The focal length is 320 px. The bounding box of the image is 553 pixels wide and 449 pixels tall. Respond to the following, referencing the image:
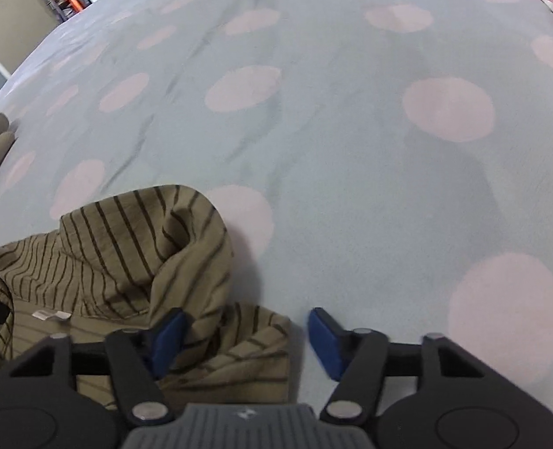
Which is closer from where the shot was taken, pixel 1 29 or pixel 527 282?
pixel 527 282

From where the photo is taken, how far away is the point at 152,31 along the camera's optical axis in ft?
1.46

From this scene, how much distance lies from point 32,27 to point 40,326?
7.925 ft

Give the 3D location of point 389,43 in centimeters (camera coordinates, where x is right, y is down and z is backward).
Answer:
(10.3, -16.1, -25.3)

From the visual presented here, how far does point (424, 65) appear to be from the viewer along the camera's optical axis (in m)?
0.23

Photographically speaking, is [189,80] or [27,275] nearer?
[27,275]

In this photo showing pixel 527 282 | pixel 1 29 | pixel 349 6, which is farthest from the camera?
pixel 1 29

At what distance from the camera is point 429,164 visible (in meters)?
0.18

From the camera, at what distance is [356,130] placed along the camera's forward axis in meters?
0.21

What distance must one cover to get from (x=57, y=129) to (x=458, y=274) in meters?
0.47

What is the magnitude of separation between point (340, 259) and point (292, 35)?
0.820 ft

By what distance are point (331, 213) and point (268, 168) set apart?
0.06 m

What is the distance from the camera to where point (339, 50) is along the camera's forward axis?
26.5cm

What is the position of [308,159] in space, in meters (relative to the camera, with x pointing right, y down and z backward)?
(0.020, -0.041, -0.208)

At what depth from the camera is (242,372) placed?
0.12m

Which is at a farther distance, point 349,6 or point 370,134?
point 349,6

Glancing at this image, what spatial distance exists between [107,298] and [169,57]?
317 mm

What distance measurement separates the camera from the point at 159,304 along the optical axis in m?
0.14

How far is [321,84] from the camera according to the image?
0.803 ft

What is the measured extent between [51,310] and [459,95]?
0.33 metres

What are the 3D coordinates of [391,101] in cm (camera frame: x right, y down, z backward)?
(8.3, -8.7, -21.5)

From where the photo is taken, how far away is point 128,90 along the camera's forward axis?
347mm

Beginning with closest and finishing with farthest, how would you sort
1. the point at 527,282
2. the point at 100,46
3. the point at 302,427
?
the point at 302,427
the point at 527,282
the point at 100,46
